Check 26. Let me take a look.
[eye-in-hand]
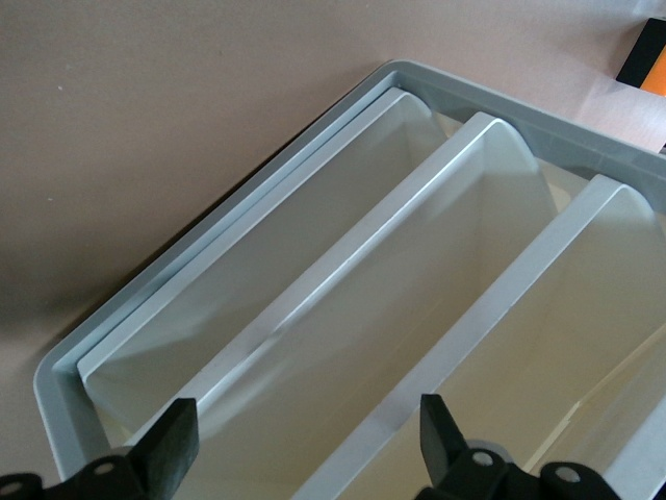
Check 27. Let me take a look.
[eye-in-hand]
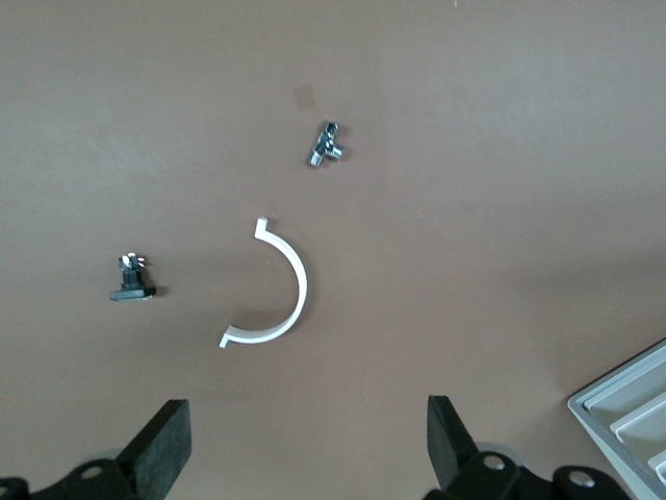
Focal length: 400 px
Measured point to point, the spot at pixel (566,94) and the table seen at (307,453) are 627 millimeters apart.
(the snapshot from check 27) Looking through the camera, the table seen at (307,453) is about 627 millimeters away.
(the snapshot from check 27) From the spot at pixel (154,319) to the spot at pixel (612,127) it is 679 millimeters.
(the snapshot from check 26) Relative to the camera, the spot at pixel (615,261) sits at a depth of 244 millimeters.
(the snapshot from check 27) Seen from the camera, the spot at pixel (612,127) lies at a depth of 513 millimeters.
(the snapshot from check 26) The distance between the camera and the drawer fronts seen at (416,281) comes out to 259 millimeters.
